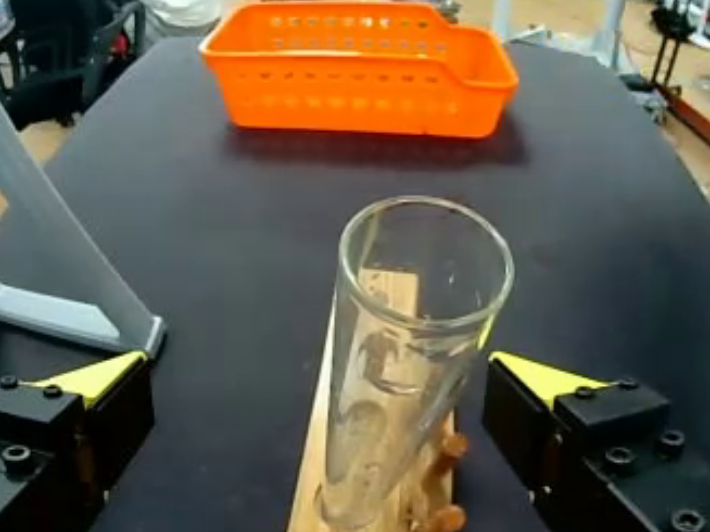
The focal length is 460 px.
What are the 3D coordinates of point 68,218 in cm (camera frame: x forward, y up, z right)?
(20.1, 2.0, -14.5)

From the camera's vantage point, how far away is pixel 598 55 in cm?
201.1

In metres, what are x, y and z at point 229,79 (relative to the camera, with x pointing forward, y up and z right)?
(0.385, 0.169, -0.115)

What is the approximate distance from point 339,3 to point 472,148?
0.222m

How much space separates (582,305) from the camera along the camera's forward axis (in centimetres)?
30.1

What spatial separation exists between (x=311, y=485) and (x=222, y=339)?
11.5cm

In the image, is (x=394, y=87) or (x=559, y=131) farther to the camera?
(x=559, y=131)

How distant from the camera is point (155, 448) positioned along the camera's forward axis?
232 mm

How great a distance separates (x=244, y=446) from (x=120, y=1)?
1.453 m

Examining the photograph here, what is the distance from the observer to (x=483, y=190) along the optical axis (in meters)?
0.379

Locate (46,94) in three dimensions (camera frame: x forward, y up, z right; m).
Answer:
(1.040, 0.465, -0.886)

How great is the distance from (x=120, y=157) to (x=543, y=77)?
51.4 centimetres

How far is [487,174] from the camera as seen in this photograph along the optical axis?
1.287 feet

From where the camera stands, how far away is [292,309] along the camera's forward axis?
0.301 metres

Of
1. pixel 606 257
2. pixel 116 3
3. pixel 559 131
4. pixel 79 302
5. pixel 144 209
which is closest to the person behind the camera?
pixel 79 302

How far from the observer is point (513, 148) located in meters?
0.419

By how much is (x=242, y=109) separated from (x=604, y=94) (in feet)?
1.468

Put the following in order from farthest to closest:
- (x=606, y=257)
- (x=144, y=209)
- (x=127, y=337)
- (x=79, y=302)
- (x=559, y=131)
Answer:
(x=559, y=131) > (x=144, y=209) > (x=606, y=257) > (x=79, y=302) > (x=127, y=337)

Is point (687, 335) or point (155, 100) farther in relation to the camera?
point (155, 100)

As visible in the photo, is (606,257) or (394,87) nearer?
(606,257)

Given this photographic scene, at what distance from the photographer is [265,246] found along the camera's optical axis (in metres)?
0.337

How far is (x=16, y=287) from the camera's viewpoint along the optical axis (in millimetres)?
298

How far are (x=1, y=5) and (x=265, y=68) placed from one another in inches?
177.95
